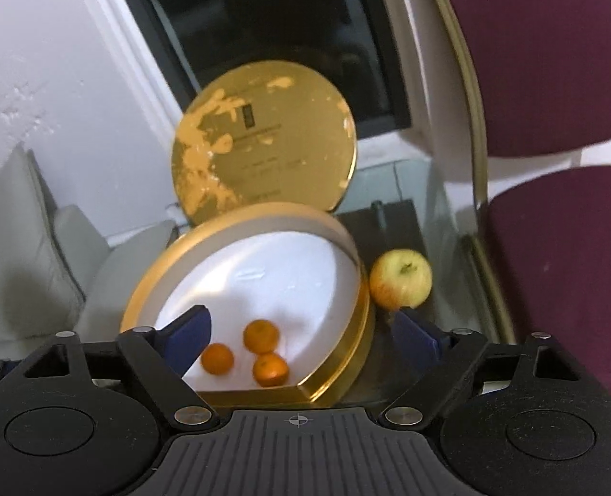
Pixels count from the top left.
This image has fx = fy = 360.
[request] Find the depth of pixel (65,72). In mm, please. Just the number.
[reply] 578
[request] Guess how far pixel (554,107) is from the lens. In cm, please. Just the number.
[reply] 46.1
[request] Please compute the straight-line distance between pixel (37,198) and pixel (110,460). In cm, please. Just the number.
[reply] 91.8
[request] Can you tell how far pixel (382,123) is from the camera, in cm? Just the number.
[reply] 75.7
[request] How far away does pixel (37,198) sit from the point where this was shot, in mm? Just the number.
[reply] 693
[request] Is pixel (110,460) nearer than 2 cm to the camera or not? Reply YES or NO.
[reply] NO.
